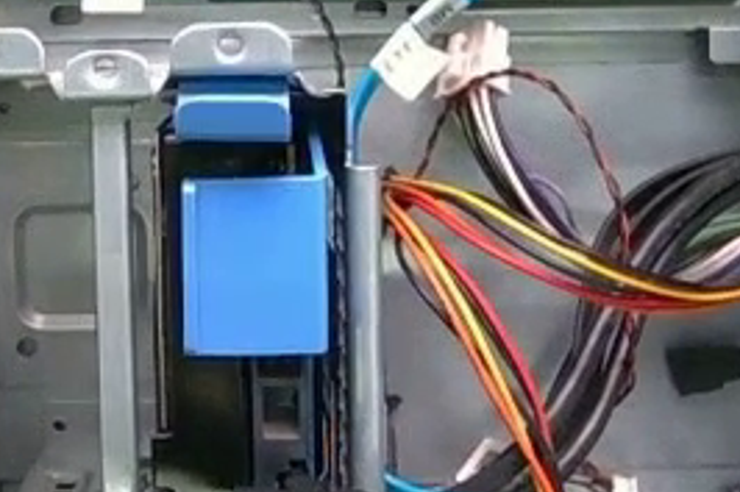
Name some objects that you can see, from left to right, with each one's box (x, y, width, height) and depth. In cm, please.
1. blue plastic latch: [172, 78, 120, 67]; 15.4 cm
2. blue plastic latch: [181, 136, 150, 223]; 16.0 cm
3. white cable connector: [437, 19, 75, 81]; 29.6 cm

